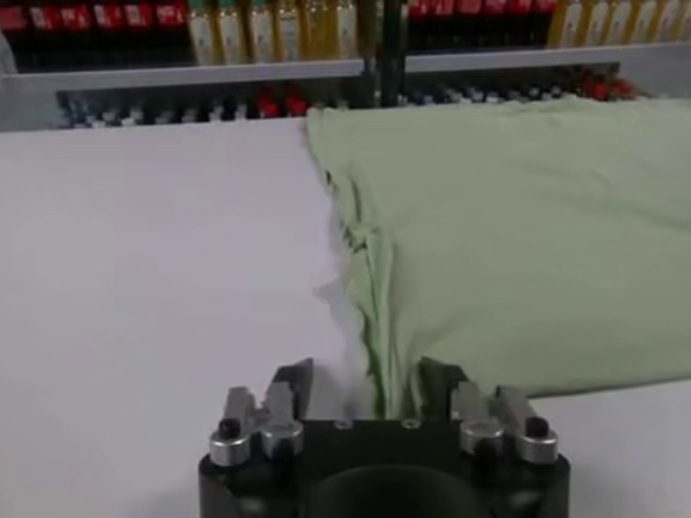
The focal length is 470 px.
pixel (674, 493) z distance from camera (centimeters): 19.6
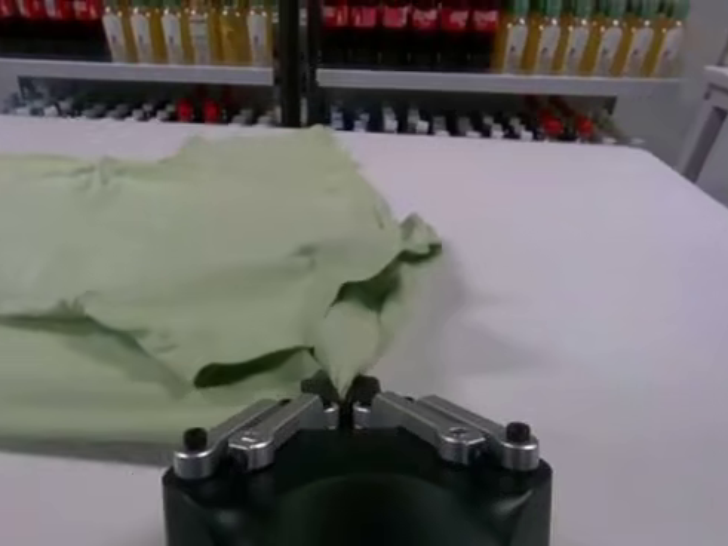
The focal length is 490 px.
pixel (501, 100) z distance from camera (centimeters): 147.5
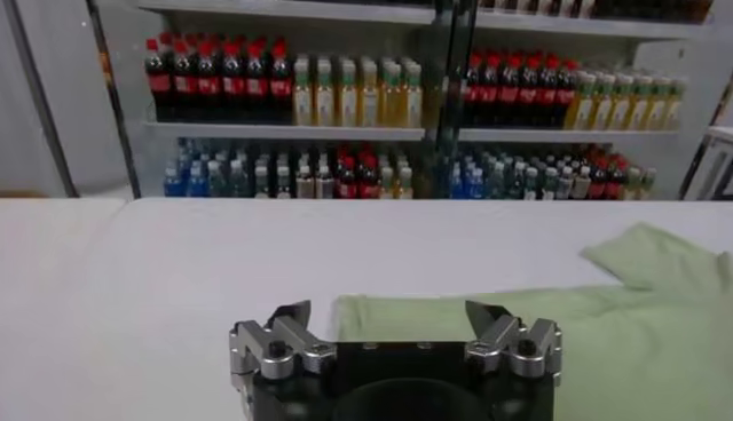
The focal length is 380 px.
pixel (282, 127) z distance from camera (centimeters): 119.9
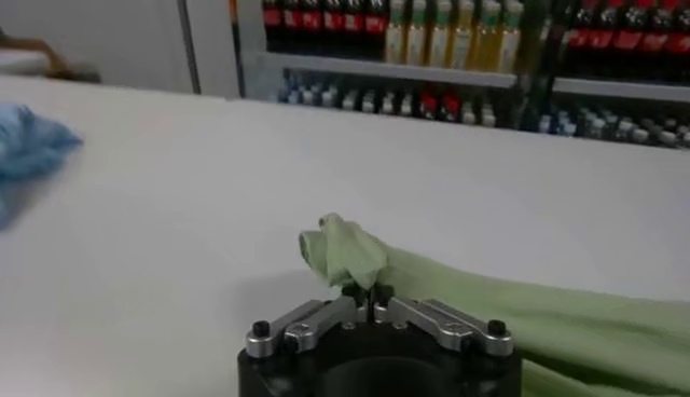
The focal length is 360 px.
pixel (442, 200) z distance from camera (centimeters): 39.2
